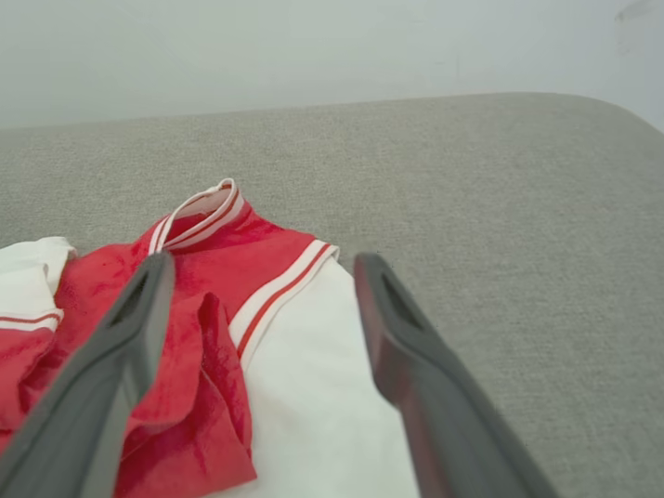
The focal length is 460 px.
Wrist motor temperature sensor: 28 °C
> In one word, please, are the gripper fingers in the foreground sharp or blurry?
Blurry
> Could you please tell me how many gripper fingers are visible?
Two gripper fingers
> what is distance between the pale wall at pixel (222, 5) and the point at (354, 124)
Approx. 9.5 inches
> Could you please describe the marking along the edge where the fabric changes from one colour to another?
It is a white band with a thin red stripe running along it.
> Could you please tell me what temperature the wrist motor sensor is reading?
28 °C
